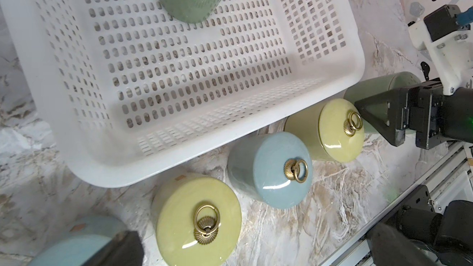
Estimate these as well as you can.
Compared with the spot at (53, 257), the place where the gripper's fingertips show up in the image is higher.
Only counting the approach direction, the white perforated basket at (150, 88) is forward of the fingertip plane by 20.7 centimetres.
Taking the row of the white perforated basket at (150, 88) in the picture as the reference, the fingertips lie below it.
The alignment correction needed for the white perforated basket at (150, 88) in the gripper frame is 13.0 centimetres left and 3.0 centimetres down.
